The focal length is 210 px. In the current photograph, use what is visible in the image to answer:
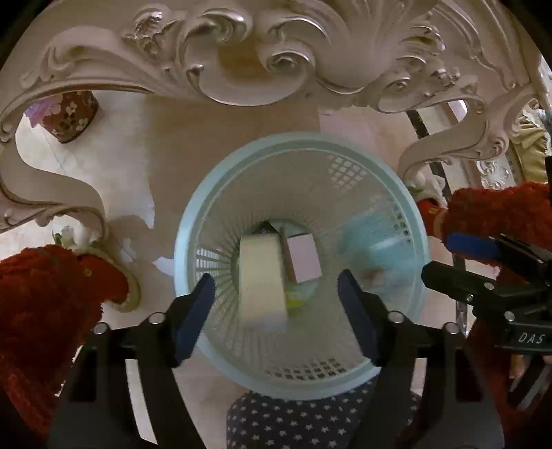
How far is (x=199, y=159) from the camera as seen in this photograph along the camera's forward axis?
40.0cm

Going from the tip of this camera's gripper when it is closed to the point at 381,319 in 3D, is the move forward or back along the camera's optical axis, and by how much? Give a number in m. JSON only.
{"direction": "back", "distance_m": 0.060}

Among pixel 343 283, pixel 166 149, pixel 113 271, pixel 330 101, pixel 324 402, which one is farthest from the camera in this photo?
pixel 166 149

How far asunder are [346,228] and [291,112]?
1.090 feet

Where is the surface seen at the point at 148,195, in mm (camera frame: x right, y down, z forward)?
(-254, -58, 366)

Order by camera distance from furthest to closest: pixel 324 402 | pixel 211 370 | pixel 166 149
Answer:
pixel 166 149, pixel 211 370, pixel 324 402

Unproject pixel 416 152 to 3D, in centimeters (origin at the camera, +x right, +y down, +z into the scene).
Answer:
(30.1, -15.3, 36.3)

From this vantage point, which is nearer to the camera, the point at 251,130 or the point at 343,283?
the point at 343,283

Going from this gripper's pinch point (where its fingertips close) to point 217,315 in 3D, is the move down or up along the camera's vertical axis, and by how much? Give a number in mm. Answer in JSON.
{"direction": "down", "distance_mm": 47}

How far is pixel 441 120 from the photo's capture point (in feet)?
2.121

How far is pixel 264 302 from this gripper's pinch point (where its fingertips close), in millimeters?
127

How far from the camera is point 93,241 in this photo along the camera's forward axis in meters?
0.277

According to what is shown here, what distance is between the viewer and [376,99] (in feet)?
0.429

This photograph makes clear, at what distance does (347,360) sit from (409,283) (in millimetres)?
109

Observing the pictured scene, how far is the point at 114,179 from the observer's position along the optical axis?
355mm

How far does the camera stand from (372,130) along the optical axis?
0.509m

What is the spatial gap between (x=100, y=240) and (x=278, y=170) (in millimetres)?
351

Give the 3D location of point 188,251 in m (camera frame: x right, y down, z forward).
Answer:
(-0.065, 0.021, 0.148)

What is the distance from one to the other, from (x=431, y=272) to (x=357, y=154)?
0.138 metres

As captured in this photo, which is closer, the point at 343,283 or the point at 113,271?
the point at 343,283

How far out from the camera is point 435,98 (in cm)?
13.9

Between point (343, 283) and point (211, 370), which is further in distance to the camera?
point (211, 370)

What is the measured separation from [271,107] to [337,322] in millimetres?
472

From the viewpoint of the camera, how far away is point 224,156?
1.348 feet

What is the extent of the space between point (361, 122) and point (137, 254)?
0.627m

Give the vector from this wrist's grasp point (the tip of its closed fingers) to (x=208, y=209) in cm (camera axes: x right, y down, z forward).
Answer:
(-5.4, -4.7, 3.6)

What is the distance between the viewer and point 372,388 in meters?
0.196
